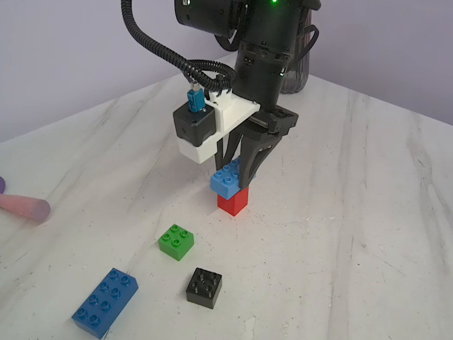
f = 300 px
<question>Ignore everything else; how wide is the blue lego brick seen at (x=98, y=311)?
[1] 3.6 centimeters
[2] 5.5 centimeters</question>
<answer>1</answer>
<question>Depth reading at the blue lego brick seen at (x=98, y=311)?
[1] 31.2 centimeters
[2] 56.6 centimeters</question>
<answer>1</answer>
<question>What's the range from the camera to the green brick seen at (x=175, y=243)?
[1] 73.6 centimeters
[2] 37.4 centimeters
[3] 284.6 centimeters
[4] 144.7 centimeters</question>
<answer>2</answer>
